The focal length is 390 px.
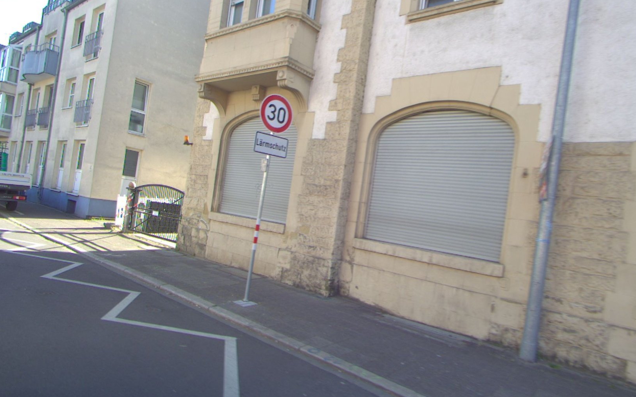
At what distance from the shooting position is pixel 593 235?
15.6 feet

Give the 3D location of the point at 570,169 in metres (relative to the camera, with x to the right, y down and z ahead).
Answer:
(3.40, -0.37, 5.04)

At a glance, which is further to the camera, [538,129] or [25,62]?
[25,62]

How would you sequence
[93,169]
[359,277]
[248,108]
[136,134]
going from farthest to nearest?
1. [136,134]
2. [93,169]
3. [248,108]
4. [359,277]

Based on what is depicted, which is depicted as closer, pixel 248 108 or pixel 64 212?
pixel 248 108

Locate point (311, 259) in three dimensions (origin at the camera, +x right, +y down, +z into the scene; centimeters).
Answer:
(-12, 113, 741)

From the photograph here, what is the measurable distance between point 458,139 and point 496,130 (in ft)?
2.00

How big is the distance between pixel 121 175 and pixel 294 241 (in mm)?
11303

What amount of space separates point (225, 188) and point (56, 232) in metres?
5.91

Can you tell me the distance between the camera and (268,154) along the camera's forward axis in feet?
20.4

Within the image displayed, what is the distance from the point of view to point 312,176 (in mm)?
7705

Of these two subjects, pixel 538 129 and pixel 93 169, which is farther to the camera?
pixel 93 169

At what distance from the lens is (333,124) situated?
24.4ft

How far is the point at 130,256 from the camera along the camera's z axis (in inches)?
368

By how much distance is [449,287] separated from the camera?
590cm

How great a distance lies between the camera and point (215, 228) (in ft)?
31.4

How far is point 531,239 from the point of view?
5234mm

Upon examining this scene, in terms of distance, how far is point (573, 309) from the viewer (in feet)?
15.8

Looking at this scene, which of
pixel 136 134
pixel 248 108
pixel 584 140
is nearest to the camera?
pixel 584 140

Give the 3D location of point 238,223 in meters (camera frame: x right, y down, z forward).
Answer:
(-1.80, 0.56, 8.93)

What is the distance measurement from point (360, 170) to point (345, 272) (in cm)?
187

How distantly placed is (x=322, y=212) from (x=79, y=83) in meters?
15.1

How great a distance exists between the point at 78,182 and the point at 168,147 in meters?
3.86
